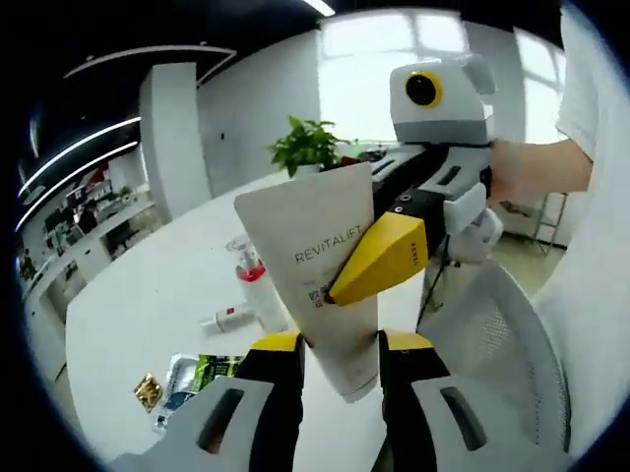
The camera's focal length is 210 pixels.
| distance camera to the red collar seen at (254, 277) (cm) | 25.1 |
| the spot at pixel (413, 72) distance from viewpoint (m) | 0.097 |
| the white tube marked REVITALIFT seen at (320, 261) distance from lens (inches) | 3.1 |
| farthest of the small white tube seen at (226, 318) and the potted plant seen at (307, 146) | potted plant |
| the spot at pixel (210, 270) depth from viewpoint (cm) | 47.0 |
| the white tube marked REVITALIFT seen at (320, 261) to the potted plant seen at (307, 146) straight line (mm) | 962 |
